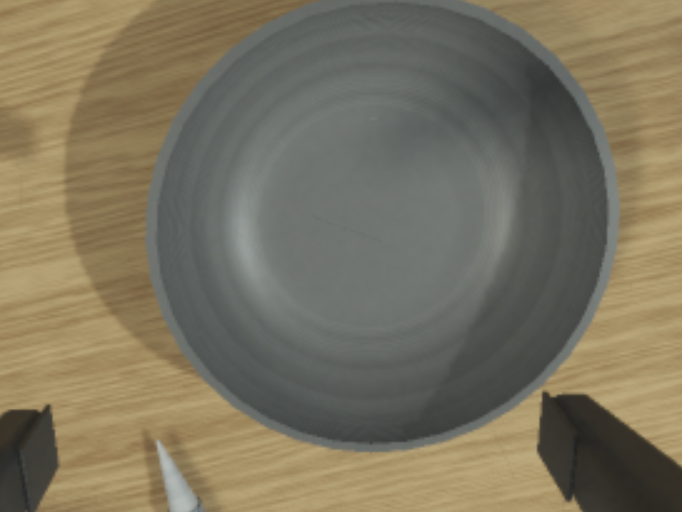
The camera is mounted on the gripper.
Input: If I drew a straight line from the spot at pixel column 198, row 233 to the bowl at column 383, row 221, how long would it be?
Output: 5.7 cm
Input: Say the depth of the bowl at column 383, row 221.
Output: 24.4 cm
Input: Next, the distance between the spot at pixel column 83, row 275 and the spot at pixel column 321, row 495.
Output: 11.3 cm
Input: So how far away from us is the spot at pixel column 83, row 275 in this picture?
Output: 24.6 cm
